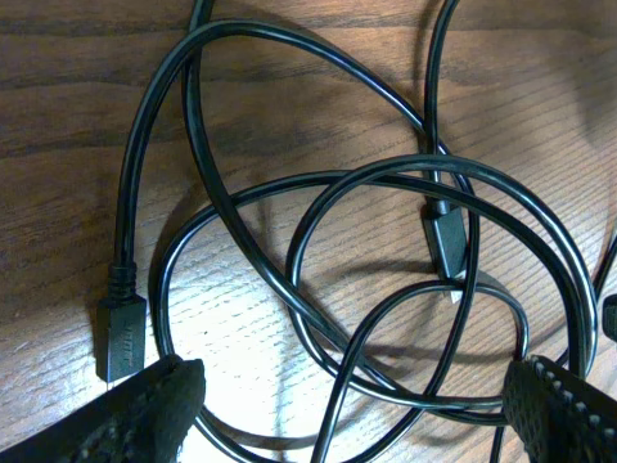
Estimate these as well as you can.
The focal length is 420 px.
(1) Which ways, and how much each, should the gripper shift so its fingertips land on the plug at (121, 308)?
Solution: Left: 2.4 inches, up: 0.3 inches, forward: 0.7 inches
